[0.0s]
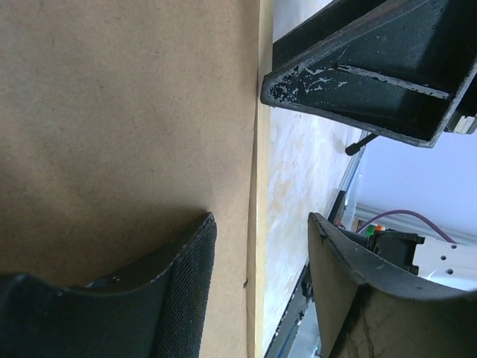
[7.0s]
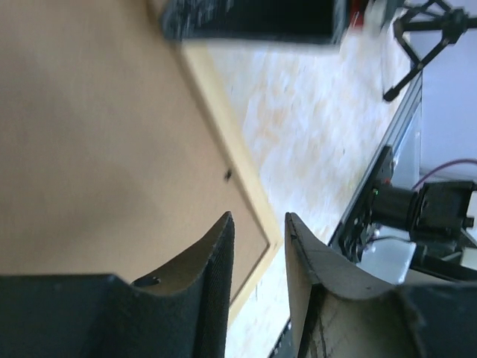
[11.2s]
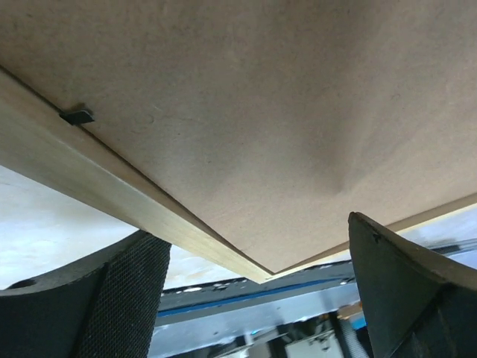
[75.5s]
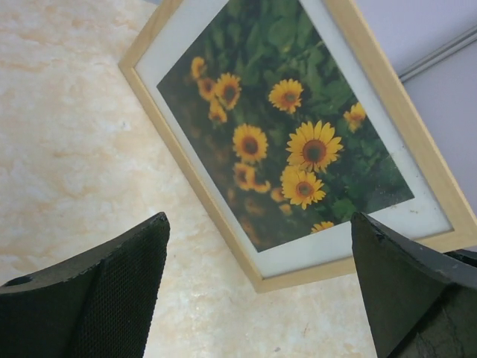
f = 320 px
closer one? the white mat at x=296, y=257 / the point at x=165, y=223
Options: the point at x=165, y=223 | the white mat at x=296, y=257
the point at x=165, y=223
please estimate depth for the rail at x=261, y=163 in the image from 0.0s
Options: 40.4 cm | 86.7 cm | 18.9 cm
18.9 cm
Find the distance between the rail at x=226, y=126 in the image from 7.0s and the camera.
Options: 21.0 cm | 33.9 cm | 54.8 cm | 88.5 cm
21.0 cm
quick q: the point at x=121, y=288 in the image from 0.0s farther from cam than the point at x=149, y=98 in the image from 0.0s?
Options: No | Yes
No
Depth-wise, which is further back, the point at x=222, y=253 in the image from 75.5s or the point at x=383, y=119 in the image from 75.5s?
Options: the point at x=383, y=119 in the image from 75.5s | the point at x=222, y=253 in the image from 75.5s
the point at x=222, y=253 in the image from 75.5s
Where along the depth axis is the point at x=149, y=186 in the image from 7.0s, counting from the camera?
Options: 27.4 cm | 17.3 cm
17.3 cm
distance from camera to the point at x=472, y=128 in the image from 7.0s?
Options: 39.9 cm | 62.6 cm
62.6 cm
